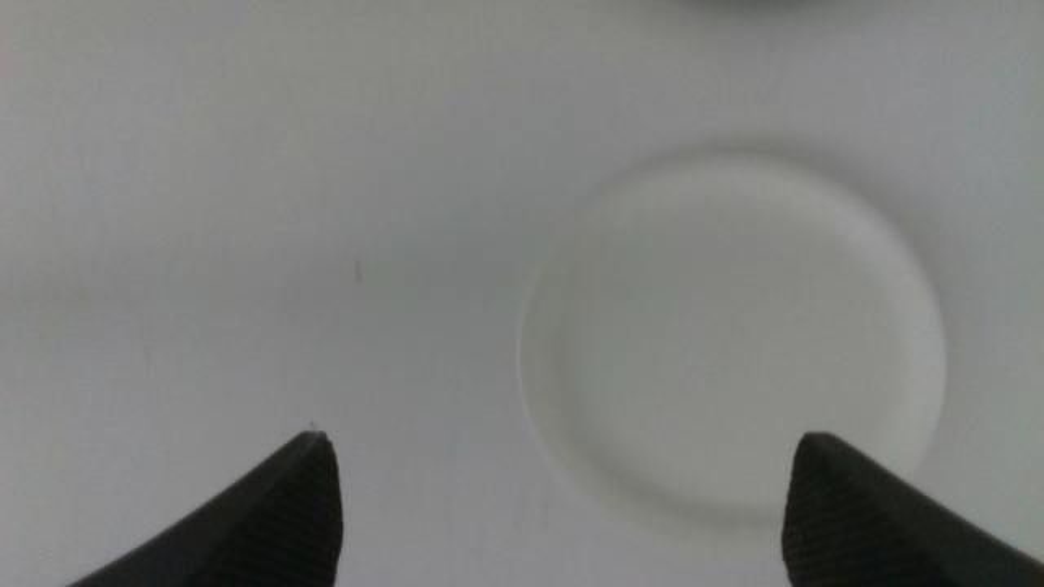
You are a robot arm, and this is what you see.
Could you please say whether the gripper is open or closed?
It is open.
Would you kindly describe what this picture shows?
A blurry, dim view looks down on a round, pale plate-like dish on a light grey surface, with two dark gripper fingers at the bottom and part of a dark object at the top edge.
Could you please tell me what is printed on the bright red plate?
The plate is actually white or pale grey, and it looks plain with no print on it.
At what distance from the camera does the white bowl near (736,333) appear, in millimeters?
The white bowl near (736,333) sits about 338 millimetres away.
